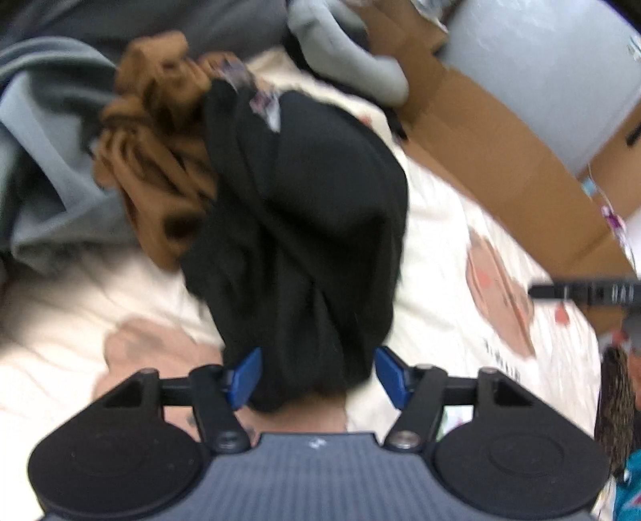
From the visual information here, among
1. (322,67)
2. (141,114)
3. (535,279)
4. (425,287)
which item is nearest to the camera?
(141,114)

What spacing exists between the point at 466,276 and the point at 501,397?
358 millimetres

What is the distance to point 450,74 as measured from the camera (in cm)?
47.5

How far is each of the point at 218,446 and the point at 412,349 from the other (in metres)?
0.281

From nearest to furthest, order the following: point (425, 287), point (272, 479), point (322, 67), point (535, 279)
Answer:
point (272, 479)
point (425, 287)
point (322, 67)
point (535, 279)

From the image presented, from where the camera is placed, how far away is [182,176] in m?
0.236

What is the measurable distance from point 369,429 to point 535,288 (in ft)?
0.620

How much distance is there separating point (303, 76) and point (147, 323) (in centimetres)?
46.2

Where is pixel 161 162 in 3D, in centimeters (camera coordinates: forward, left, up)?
(22.2, 13.9, 10.8)

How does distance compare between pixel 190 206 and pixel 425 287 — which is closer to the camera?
pixel 190 206

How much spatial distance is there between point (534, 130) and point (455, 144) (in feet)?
0.642

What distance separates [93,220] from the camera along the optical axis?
18.0cm

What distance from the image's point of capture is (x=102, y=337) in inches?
7.94

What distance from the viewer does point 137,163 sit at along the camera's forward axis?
20.8 cm

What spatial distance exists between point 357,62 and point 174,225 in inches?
16.13

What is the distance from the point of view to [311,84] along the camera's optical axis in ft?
1.375

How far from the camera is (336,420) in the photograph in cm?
24.1

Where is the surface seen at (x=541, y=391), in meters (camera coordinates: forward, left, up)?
(0.346, -0.350, -0.167)

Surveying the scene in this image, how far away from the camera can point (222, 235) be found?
213 millimetres

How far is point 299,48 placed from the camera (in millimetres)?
450

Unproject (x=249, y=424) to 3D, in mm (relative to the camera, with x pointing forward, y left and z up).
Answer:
(211, 53, -109)

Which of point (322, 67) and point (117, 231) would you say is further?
point (322, 67)

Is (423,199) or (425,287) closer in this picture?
(425,287)
